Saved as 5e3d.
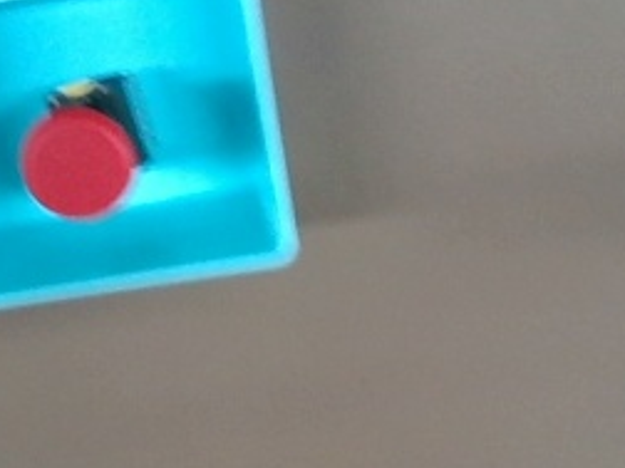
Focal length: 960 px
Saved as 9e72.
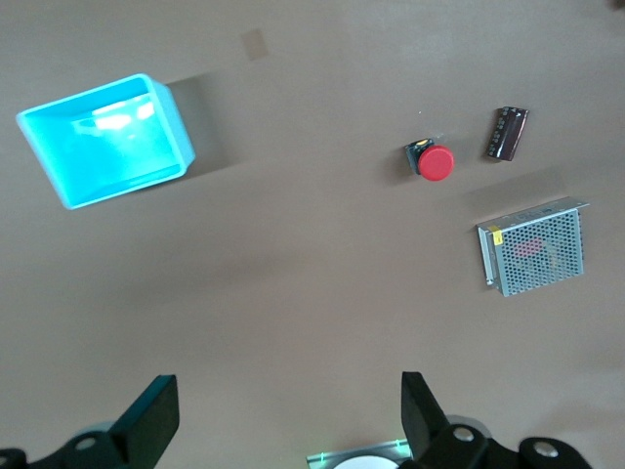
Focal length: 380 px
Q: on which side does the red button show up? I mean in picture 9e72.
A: right
